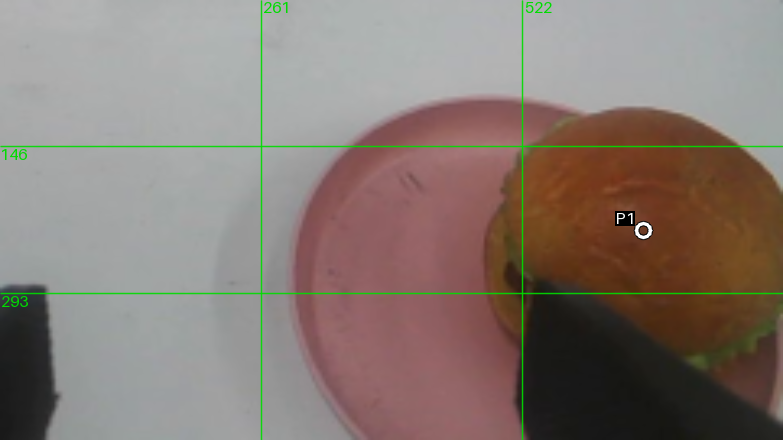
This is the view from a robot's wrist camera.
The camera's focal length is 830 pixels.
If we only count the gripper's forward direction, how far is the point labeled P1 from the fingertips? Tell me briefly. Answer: Looks like 13.6 cm.
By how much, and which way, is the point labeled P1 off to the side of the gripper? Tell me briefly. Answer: Approximately 11.8 cm right.
